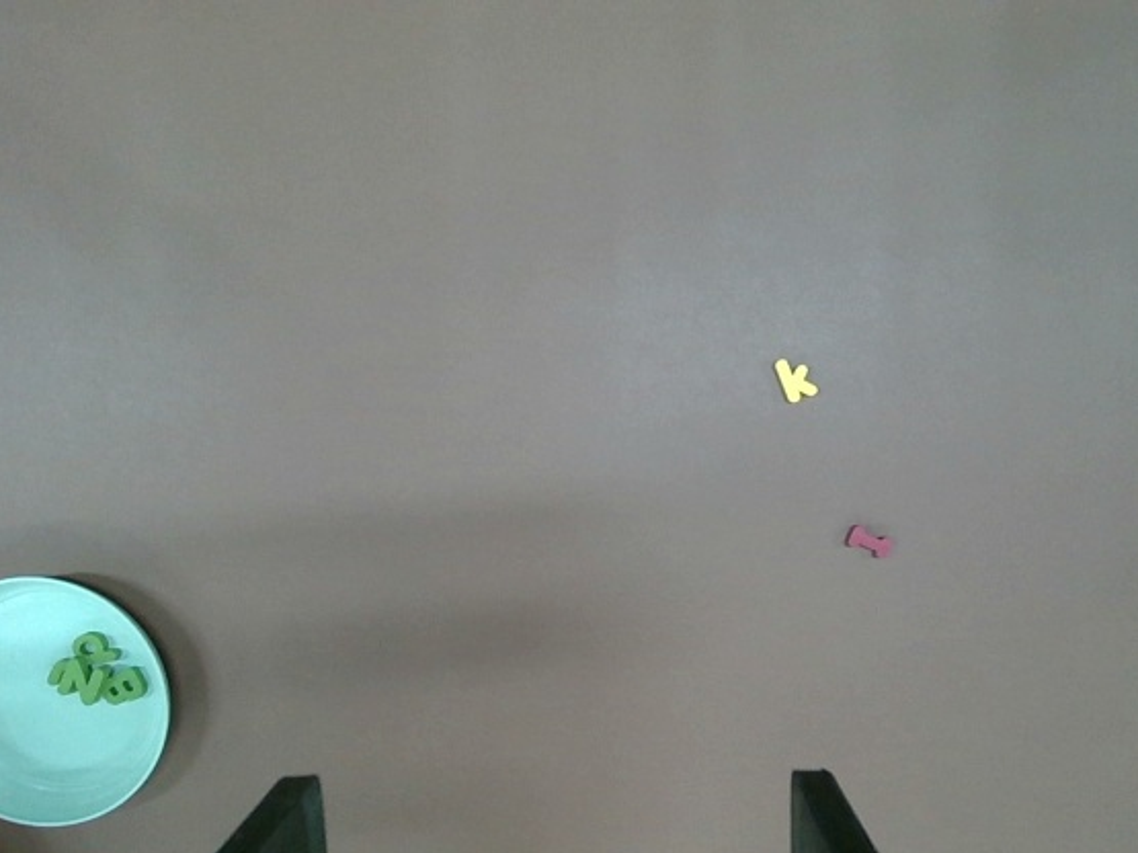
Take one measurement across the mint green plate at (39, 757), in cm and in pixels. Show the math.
Real size ≈ 19.4 cm
Edges: (60, 581), (60, 825)
Size in the image = 825 - 581 = 244 px
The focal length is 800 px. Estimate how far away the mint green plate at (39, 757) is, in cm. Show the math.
Distance from the camera = focal length × real size / size in the image = 800 × 19.4 / 244 = 63.6 cm
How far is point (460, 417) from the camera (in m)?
0.604
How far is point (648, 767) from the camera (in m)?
0.634
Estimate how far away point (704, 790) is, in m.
0.636
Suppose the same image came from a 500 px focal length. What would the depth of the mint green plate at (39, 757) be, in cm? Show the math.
Distance from the camera = focal length × real size / size in the image = 500 × 19.4 / 244 = 39.8 cm
